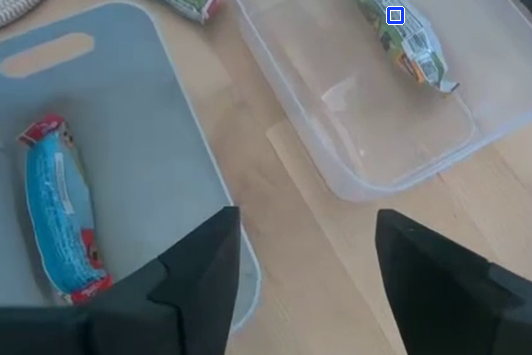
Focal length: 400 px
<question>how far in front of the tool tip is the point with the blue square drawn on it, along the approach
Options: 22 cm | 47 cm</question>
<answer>22 cm</answer>
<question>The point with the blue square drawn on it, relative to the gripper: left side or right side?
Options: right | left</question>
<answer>right</answer>
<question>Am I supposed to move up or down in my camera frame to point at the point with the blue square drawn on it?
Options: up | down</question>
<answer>up</answer>
